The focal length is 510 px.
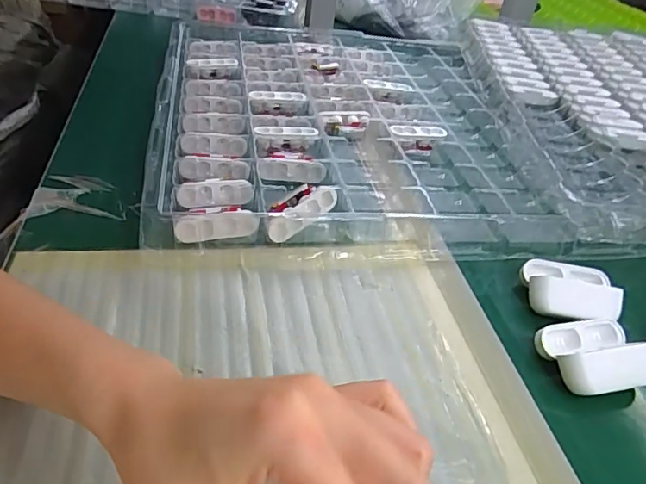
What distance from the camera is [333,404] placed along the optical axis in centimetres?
16.7

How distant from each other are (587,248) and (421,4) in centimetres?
56.3

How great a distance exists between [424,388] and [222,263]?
169mm

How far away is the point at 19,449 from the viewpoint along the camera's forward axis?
0.258 meters

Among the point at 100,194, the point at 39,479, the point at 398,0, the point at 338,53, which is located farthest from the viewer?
the point at 398,0

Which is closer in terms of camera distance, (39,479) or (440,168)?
(39,479)

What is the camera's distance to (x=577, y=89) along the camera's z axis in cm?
64.4

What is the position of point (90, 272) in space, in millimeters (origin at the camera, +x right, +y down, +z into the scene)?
(-169, 22, 362)

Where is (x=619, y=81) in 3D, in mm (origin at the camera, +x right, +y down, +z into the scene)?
(384, -209, 680)

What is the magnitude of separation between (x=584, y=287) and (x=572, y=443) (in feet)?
0.363

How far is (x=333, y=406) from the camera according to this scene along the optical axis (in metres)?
0.166

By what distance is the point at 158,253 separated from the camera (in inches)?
14.80

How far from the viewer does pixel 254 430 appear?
15.2cm

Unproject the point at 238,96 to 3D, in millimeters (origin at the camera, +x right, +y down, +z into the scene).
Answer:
(-94, -161, 556)

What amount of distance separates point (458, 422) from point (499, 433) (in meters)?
0.026

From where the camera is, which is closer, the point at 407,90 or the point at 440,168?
the point at 440,168

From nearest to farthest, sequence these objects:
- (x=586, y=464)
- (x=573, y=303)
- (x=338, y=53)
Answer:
(x=586, y=464) < (x=573, y=303) < (x=338, y=53)

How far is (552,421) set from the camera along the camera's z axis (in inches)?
13.87

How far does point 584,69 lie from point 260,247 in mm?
565

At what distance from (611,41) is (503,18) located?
0.562 ft

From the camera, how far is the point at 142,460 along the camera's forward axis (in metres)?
0.164

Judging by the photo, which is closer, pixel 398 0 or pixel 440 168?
pixel 440 168

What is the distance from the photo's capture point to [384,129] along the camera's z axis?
1.791ft
